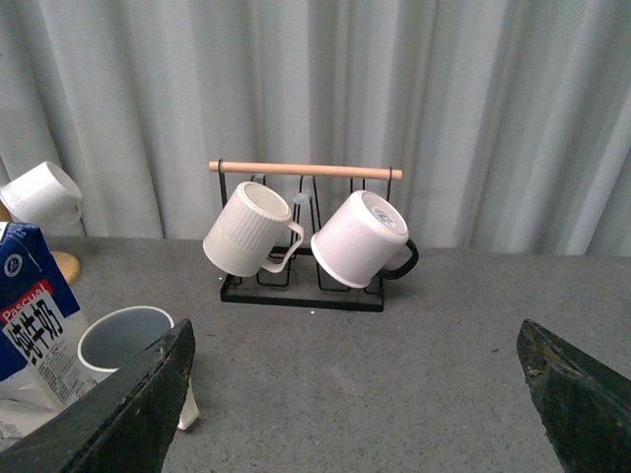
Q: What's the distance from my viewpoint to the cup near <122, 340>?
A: approximately 0.387 meters
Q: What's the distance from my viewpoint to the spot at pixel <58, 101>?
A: approximately 0.592 meters
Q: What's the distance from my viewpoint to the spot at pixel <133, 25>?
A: approximately 0.541 meters
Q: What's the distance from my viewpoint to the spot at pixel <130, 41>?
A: approximately 0.553 meters
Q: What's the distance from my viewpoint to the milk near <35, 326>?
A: approximately 0.304 meters
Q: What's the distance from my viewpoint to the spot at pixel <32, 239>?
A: approximately 0.295 meters
